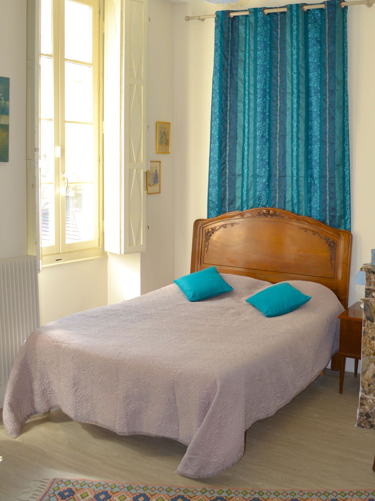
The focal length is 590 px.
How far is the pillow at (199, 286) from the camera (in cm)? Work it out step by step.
Opposite edges: (174, 281), (232, 289)
Real size ≈ 49.9 cm
Apparent size = √((232 − 174)² + (289 − 281)²) = 59 px
Distance = focal length × real size ÷ apparent size = 590 × 49.9 ÷ 59 = 499.0 cm
